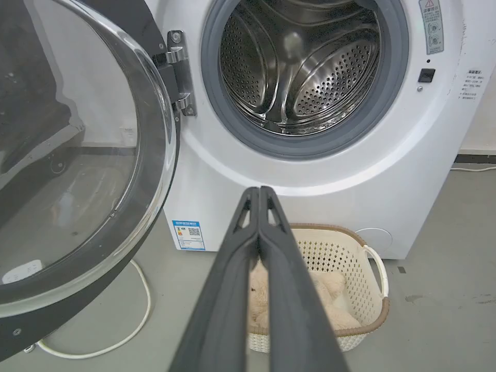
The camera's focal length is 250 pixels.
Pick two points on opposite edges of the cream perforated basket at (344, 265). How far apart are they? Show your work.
Actual span ≈ 23.1 cm
Opposite edges: (328, 225), (372, 331)
Span in pixels = √((372 − 328)² + (331 − 225)²) = 115 px
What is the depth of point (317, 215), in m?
0.579
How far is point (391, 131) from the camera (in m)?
0.470
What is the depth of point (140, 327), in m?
0.548
